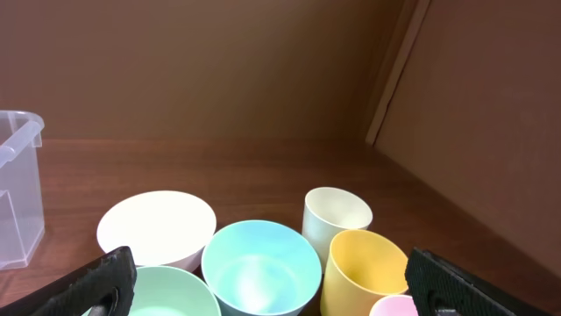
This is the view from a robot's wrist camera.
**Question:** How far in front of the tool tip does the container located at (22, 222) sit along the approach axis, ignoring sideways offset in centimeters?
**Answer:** 15 cm

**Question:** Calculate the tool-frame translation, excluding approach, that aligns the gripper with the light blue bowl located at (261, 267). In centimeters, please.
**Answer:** left 2 cm; down 18 cm

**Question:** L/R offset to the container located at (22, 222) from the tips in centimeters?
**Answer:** left 25 cm

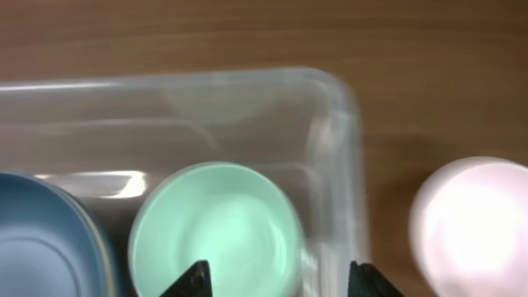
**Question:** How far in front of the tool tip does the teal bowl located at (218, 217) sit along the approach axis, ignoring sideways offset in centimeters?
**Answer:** 16 cm

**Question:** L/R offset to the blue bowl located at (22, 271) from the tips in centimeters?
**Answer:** left 21 cm

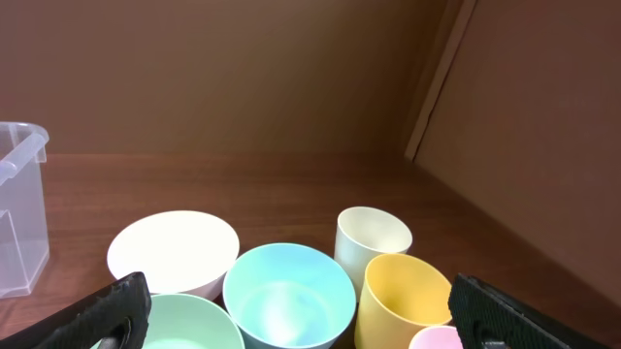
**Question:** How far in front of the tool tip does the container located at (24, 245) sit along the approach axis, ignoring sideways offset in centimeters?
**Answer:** 15 cm

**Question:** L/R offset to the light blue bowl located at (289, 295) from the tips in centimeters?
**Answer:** left 2 cm

